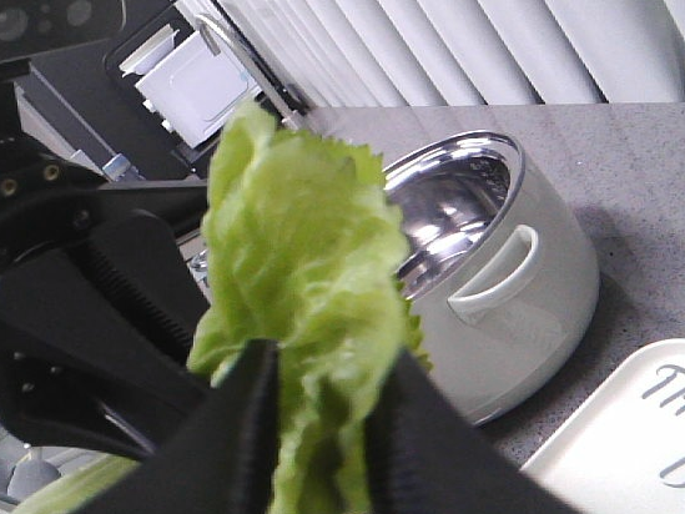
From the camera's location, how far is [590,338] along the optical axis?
48.4 cm

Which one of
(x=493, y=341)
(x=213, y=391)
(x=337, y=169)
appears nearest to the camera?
(x=213, y=391)

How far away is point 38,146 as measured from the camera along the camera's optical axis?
0.618 ft

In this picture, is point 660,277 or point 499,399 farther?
point 660,277

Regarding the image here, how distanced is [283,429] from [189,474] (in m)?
0.042

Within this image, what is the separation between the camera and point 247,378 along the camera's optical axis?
104 mm

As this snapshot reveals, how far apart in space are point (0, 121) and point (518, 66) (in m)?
0.765

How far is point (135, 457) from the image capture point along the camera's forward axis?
0.165 m

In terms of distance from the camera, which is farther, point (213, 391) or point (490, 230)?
point (490, 230)

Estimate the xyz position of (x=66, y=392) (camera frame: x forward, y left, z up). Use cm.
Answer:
(16.8, 7.5, -3.7)

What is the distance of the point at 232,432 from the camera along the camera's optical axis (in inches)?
3.69

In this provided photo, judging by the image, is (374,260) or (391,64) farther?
(391,64)

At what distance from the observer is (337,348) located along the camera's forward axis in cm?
12.0

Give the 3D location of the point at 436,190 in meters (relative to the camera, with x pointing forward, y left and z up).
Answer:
(0.588, -0.089, 0.063)

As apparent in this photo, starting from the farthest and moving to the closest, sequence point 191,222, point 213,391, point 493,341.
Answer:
point 493,341 → point 191,222 → point 213,391

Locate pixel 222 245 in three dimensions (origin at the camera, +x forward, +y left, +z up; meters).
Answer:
(0.124, 0.024, 0.002)

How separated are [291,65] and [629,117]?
94.6 cm

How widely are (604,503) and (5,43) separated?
1.290 ft

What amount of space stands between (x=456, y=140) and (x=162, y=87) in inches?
51.53

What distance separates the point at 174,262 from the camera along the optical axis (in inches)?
6.70

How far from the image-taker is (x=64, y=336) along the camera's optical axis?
14.4 cm

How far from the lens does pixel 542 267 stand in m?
0.418

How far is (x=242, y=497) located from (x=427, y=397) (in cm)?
3.6
